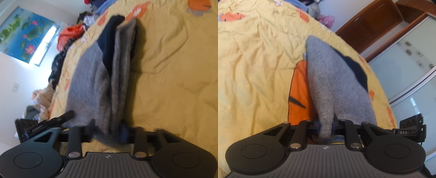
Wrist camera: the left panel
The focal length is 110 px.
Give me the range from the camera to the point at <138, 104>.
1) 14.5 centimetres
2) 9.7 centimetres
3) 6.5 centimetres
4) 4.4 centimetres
1
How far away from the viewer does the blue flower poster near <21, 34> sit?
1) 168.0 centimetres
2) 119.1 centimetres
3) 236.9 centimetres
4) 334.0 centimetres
1
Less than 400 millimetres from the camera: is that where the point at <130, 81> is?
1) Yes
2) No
1
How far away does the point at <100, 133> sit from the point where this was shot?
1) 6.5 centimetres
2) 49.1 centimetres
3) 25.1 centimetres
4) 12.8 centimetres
4
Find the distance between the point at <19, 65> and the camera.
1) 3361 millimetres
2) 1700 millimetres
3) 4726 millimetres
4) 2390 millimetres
2
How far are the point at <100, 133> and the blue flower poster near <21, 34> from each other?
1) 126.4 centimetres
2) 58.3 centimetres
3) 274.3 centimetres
3
